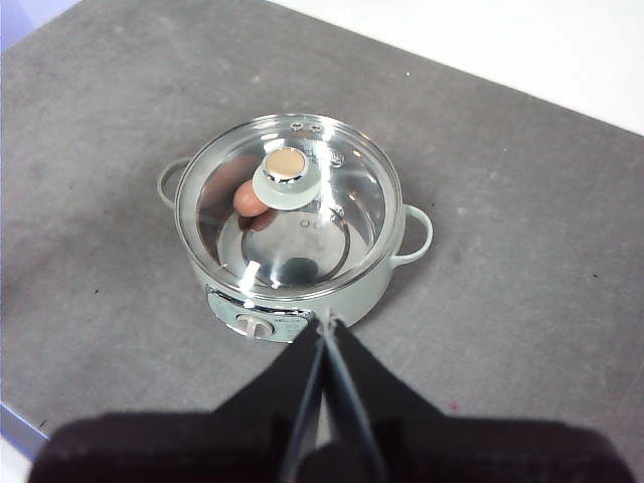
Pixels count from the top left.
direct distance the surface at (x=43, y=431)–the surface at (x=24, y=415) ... 3.1 centimeters
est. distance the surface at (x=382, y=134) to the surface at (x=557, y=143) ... 26.8 centimeters
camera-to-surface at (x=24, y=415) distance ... 49.4 centimeters
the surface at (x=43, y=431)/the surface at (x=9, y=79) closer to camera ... the surface at (x=43, y=431)
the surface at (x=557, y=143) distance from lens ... 70.0 centimeters
